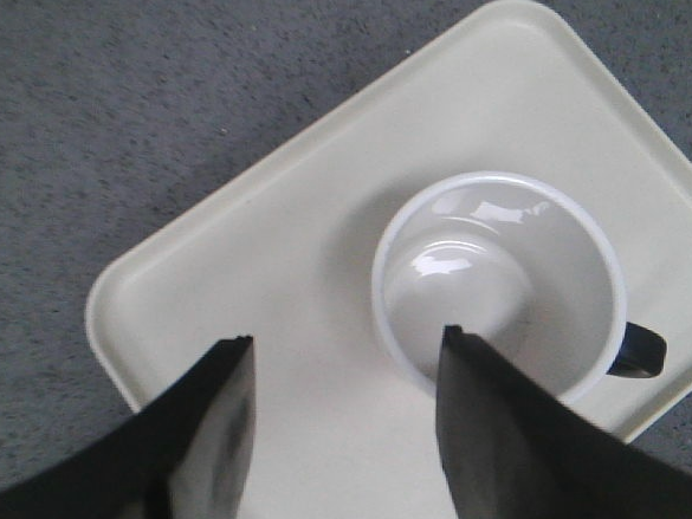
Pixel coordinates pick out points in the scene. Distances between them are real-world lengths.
### How far are pixel (411, 267) and pixel (311, 466) from each other? Spell it out.
One hundred eleven millimetres

### How far are pixel (148, 325) and pixel (270, 399) from each other? Spell it out.
Seventy-three millimetres

### How far are pixel (127, 330) and pixel (62, 149) from each other? Spell it out.
One hundred eight millimetres

### what is distance of pixel (411, 267) to the camera
Spell it out.
Three hundred eight millimetres

### Looking at this photo, what's the depth of pixel (270, 399)? Spell it out.
Two hundred ninety-five millimetres

### Can you tell how far pixel (685, 419) is from the camera? Spell it out.
Two hundred ninety-seven millimetres

